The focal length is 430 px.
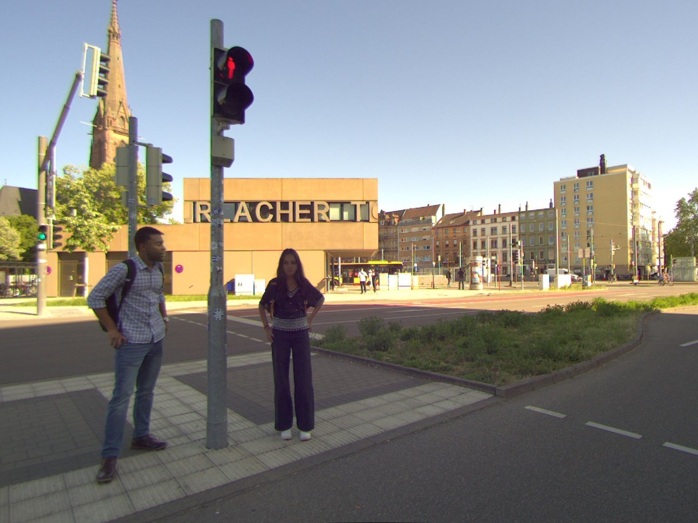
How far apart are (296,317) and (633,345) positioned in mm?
7355

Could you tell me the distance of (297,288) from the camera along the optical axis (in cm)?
397

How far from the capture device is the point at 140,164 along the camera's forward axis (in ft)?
20.5

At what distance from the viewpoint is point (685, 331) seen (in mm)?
9667

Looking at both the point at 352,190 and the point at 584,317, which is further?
the point at 352,190

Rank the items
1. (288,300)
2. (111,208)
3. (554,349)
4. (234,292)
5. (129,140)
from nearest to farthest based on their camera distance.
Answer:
(288,300) → (129,140) → (554,349) → (234,292) → (111,208)

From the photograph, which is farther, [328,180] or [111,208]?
[111,208]

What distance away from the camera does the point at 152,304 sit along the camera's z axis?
149 inches

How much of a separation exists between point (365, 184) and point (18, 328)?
21.3 meters

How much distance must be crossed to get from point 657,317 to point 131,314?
14.0 meters

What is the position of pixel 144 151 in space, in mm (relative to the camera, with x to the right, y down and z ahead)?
(-2871, -1486, 6274)

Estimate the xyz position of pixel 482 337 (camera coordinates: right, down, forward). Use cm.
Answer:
(236, 130, 745)

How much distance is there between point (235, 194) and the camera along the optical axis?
29.1 m

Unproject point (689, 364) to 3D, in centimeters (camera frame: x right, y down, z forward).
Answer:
(533, 156, 638)

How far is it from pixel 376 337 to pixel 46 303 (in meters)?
17.6

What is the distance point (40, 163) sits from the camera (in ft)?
52.7

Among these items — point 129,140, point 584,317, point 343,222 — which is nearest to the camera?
point 129,140

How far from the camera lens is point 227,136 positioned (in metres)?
3.68

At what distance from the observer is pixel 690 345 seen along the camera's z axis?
7.92 m

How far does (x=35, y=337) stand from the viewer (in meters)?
9.50

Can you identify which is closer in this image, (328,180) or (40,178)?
(40,178)

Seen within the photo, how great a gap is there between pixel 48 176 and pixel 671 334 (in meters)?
19.7

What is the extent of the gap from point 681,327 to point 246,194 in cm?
2485
